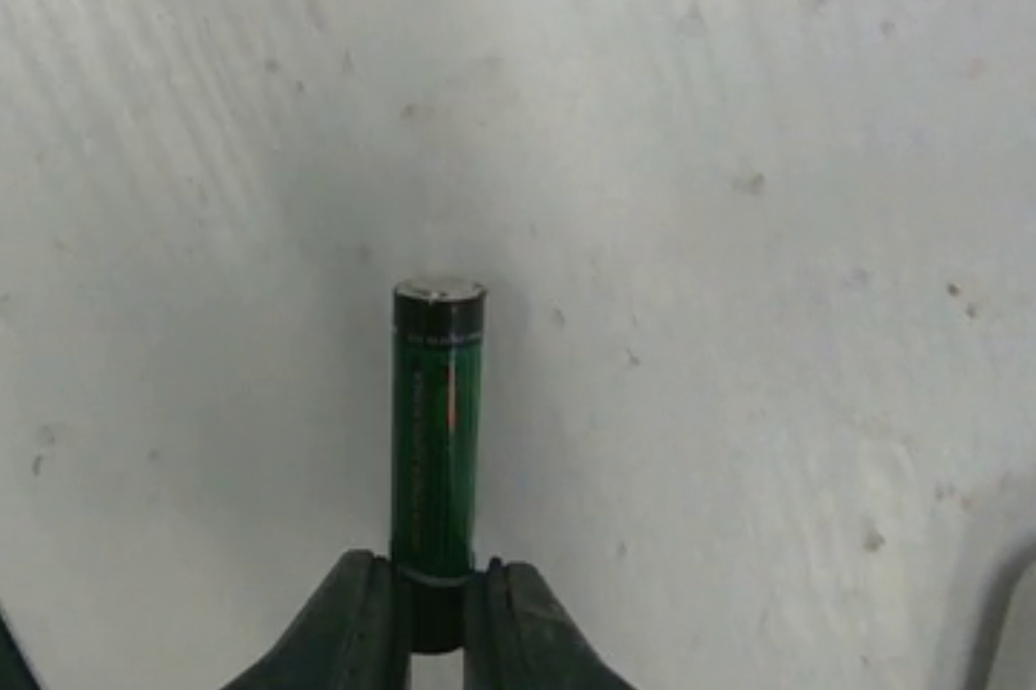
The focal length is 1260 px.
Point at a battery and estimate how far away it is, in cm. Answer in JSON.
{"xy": [438, 303], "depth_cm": 12.7}
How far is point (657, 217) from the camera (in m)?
0.146
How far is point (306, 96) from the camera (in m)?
0.140
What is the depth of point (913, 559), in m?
0.164
